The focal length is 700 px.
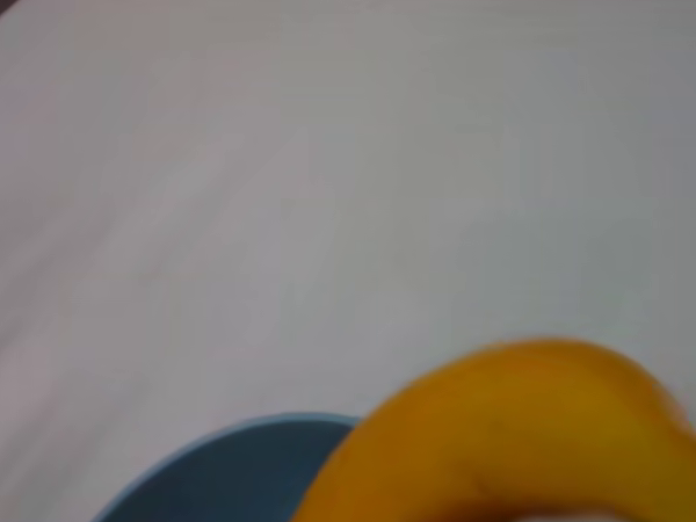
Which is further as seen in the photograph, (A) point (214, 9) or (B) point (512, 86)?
(A) point (214, 9)

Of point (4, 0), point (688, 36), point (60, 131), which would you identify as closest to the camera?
point (688, 36)

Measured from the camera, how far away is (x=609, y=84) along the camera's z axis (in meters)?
0.35

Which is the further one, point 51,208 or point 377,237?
point 51,208

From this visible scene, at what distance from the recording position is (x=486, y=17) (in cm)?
42.8

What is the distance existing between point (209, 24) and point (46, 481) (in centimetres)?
36.8

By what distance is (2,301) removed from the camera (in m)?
0.39

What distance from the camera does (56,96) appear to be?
546 millimetres

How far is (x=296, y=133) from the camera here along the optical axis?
412mm

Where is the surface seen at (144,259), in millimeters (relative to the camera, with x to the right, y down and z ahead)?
(-109, -1, 379)

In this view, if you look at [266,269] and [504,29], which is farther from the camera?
[504,29]

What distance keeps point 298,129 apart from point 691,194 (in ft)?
0.71

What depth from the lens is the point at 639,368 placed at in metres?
0.25

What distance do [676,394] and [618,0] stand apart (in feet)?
0.83

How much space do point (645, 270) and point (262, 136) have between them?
23.6 cm

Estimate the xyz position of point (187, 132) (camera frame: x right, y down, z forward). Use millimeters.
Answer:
(-102, -82, 450)

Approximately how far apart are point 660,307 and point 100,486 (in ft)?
0.75

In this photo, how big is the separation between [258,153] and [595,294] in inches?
8.51

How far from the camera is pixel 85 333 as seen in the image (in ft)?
1.16

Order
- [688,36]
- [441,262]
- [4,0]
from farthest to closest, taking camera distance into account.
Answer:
[4,0], [688,36], [441,262]

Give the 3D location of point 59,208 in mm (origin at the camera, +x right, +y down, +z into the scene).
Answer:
(-177, -33, 439)

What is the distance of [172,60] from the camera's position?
1.719 ft

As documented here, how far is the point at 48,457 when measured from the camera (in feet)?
1.01
